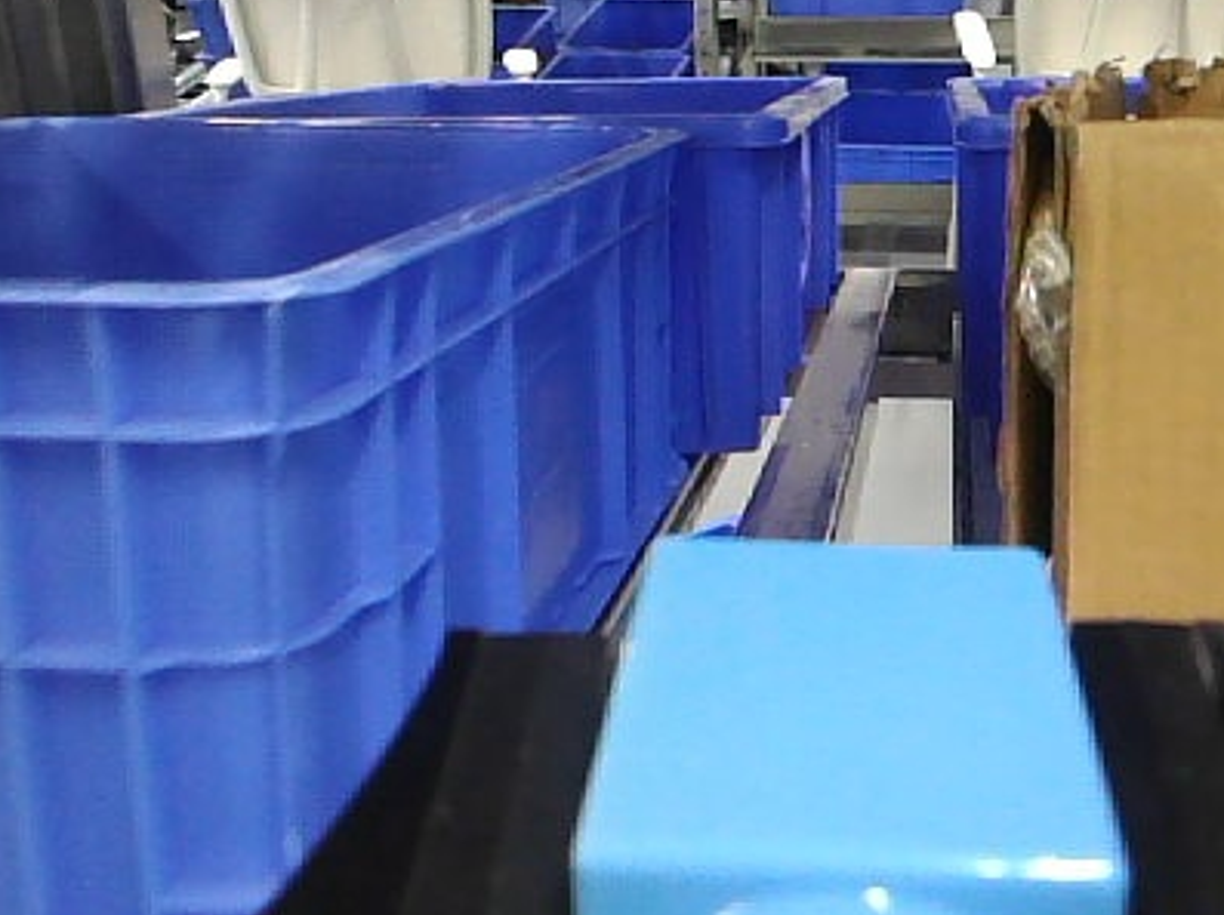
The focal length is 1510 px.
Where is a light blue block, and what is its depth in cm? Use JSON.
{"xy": [852, 879], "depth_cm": 8.0}
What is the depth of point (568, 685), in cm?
9.9
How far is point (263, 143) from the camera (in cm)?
70.3
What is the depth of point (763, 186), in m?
0.74
